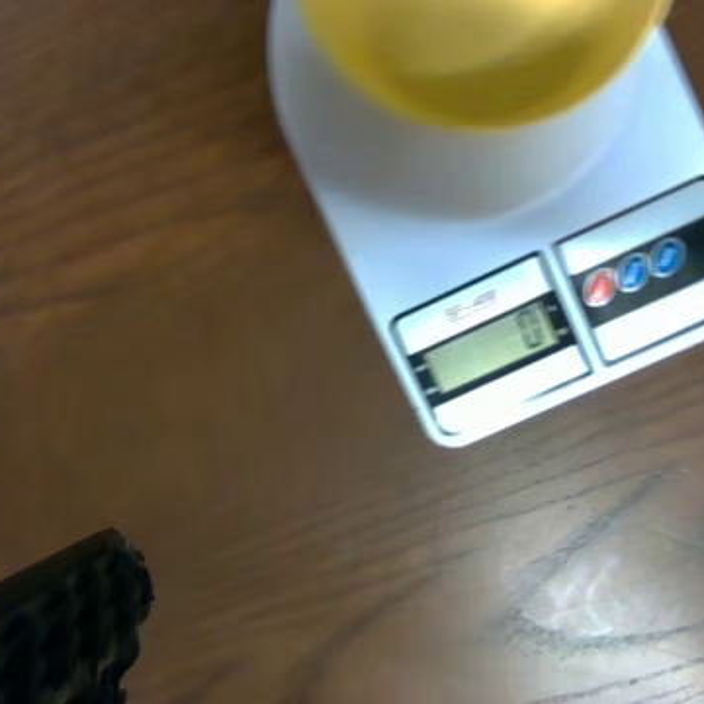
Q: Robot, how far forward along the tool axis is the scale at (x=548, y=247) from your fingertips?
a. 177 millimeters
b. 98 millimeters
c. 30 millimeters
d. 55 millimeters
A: a.
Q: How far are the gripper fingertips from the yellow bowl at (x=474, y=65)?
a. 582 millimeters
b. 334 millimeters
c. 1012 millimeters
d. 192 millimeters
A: d.
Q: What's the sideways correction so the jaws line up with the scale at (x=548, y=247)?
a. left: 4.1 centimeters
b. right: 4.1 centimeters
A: b.
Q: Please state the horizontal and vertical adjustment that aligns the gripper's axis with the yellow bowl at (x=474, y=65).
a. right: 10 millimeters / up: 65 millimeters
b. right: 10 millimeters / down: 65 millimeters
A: a.
